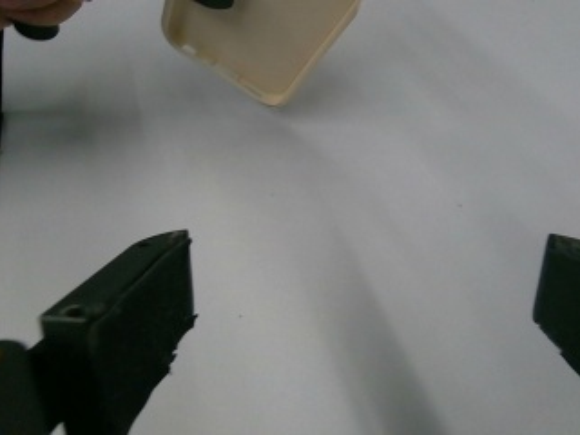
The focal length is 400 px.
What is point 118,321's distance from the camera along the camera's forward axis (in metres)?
0.066

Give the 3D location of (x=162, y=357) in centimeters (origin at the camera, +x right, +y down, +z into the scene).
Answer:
(-2.5, 2.7, 7.9)

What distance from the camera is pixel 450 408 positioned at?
0.507ft

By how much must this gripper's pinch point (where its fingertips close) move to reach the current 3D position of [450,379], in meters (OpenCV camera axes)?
(0.049, 0.062, 0.049)

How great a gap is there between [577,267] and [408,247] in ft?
0.406

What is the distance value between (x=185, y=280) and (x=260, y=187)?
0.519 feet

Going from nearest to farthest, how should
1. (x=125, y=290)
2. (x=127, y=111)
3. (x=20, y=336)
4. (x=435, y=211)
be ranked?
(x=125, y=290) < (x=435, y=211) < (x=20, y=336) < (x=127, y=111)

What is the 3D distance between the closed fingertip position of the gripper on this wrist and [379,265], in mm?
90

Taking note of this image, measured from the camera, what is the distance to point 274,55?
22.4cm

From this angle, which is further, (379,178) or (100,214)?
(100,214)

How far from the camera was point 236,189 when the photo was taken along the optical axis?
247 mm

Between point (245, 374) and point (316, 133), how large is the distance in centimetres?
15.0

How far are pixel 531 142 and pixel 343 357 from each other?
15.8cm

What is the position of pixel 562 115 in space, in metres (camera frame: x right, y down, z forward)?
(0.159, -0.060, 0.215)

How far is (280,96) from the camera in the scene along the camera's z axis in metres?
0.245

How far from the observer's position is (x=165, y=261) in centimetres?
8.1

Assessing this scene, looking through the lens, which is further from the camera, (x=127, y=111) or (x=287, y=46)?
(x=127, y=111)

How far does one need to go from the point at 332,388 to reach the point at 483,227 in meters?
0.107

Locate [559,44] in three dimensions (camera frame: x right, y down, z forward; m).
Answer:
(0.178, -0.115, 0.245)

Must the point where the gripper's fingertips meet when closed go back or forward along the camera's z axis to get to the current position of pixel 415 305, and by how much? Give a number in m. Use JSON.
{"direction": "forward", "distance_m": 0.069}

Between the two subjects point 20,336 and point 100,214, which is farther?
point 100,214

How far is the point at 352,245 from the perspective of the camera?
0.205 m

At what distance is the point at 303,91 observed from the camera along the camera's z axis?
0.280 meters

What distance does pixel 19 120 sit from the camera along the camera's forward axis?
0.347 meters

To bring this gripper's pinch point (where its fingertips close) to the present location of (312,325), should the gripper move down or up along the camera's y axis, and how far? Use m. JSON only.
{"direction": "down", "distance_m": 0.045}

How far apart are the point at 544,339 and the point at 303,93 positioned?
20.9cm

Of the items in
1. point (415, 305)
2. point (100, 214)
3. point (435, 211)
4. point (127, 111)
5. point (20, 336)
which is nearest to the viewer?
point (415, 305)
